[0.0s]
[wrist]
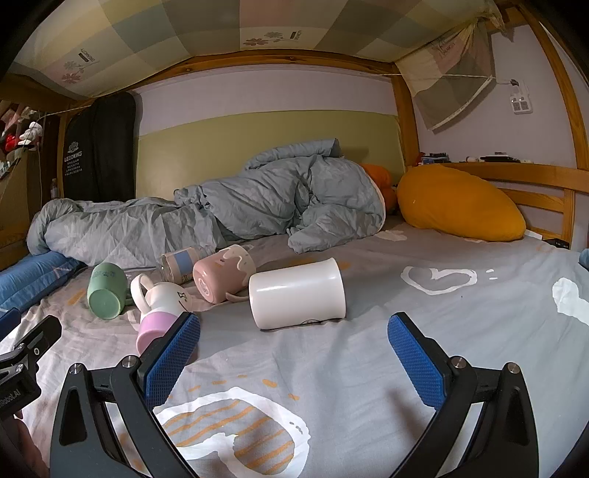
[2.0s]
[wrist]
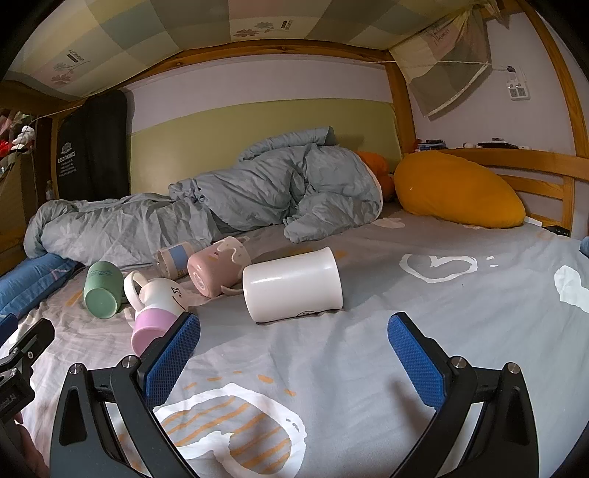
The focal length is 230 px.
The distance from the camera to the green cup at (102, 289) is 285 millimetres.
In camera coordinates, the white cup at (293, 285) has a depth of 252 millimetres.
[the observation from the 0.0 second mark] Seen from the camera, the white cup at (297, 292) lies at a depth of 258 millimetres.
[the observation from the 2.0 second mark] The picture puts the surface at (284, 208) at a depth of 778 millimetres.
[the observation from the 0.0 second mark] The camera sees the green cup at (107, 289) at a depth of 293 millimetres.
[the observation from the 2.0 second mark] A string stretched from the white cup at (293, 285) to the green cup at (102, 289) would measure 338 millimetres.
